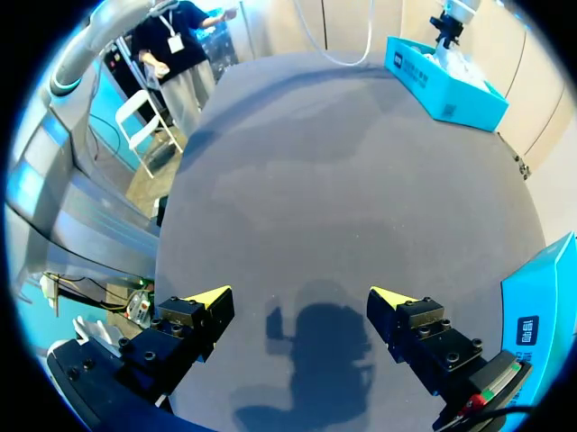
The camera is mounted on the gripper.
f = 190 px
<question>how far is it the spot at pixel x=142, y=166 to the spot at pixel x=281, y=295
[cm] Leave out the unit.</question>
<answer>245</answer>
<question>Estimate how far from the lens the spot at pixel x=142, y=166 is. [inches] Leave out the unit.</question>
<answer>64</answer>
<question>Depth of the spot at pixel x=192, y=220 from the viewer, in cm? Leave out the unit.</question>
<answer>31</answer>
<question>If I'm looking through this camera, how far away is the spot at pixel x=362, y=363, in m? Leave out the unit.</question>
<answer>0.19</answer>
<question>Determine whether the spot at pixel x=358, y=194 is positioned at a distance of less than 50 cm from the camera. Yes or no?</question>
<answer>Yes.</answer>
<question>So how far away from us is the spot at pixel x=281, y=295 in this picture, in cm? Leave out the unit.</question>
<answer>24</answer>
